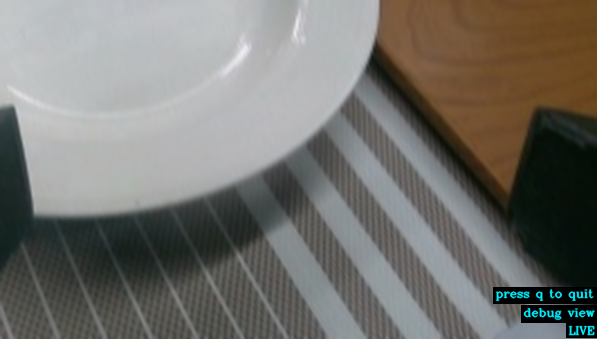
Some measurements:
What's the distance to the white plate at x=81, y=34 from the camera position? roughly 19.1cm
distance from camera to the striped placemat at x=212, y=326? roughly 15.6cm
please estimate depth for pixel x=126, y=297 roughly 15.5cm
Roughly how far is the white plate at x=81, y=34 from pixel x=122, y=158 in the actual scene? roughly 7.6cm
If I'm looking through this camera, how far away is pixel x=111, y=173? roughly 14.1cm
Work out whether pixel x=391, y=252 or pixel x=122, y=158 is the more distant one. pixel x=391, y=252
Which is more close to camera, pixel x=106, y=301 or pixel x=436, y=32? pixel x=106, y=301
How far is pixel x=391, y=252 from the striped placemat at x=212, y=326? roughly 6.9cm
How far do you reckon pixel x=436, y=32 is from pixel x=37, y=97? roughly 17.4cm
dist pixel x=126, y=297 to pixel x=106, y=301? roughly 0.7cm
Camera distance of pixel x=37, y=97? roughly 17.4cm
